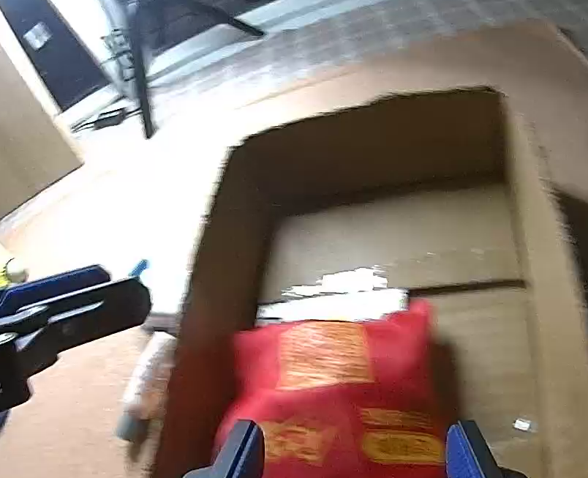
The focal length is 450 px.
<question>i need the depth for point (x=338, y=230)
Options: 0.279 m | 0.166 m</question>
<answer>0.279 m</answer>
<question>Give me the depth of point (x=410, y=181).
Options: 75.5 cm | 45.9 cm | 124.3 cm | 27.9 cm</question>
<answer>27.9 cm</answer>
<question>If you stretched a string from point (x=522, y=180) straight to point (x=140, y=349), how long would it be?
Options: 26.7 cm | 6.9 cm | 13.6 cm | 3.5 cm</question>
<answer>26.7 cm</answer>
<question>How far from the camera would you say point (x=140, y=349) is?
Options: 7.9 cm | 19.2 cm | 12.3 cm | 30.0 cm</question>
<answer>30.0 cm</answer>
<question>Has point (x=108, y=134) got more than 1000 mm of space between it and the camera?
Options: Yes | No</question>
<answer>No</answer>
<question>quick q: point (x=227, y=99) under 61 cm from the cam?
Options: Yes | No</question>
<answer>Yes</answer>
